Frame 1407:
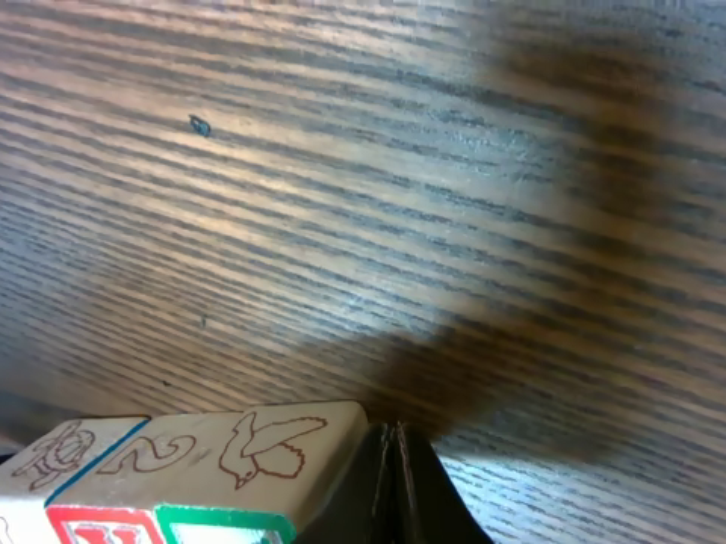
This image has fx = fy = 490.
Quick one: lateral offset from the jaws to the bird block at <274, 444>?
22 millimeters to the left, approximately.
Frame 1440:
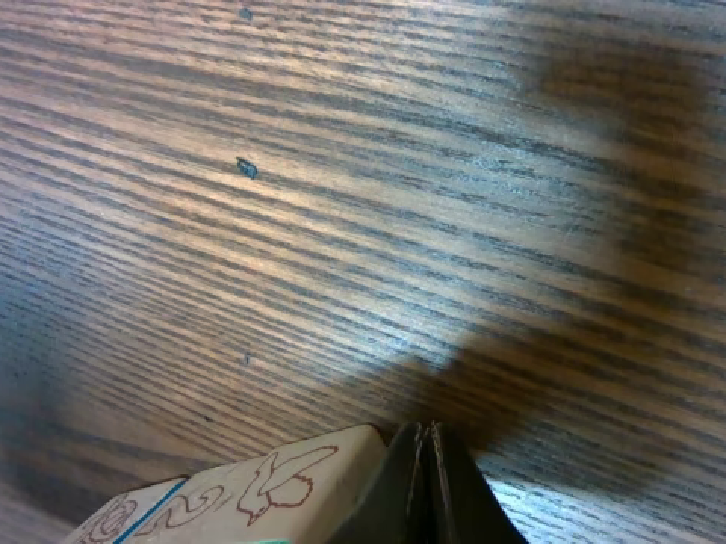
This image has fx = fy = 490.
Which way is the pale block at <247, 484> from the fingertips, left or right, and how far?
Approximately 37 millimeters to the left.
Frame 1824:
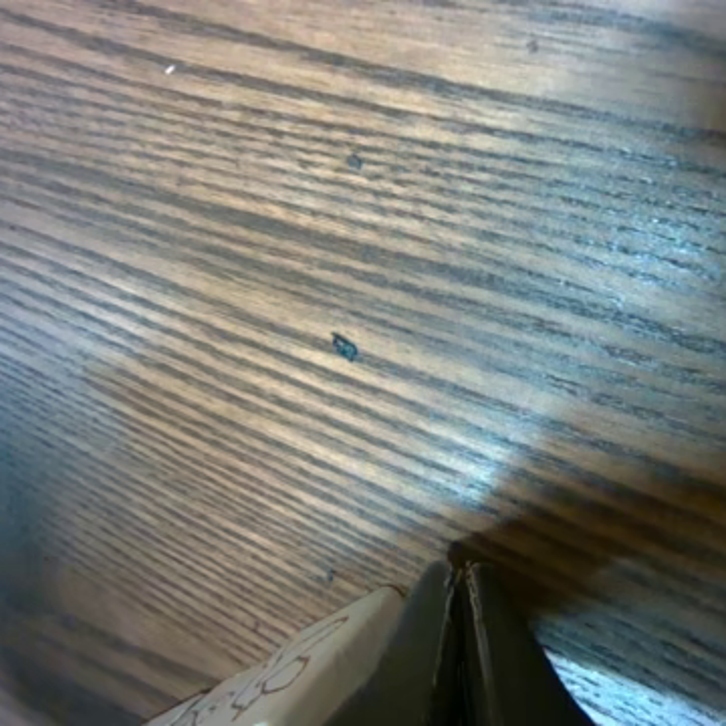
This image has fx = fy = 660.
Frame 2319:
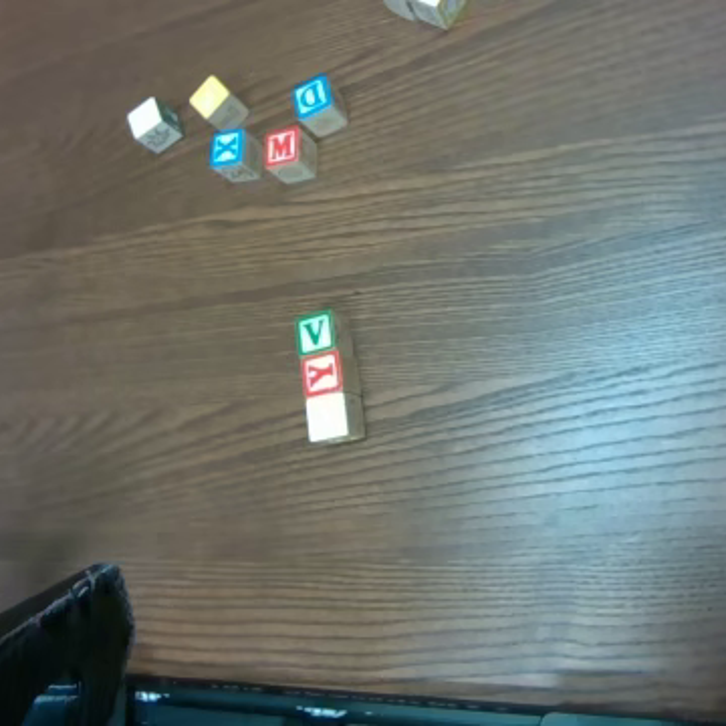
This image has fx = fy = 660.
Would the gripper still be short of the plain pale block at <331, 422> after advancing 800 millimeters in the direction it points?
No.
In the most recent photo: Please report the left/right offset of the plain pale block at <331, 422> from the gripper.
For the plain pale block at <331, 422>: 78 millimeters to the left.
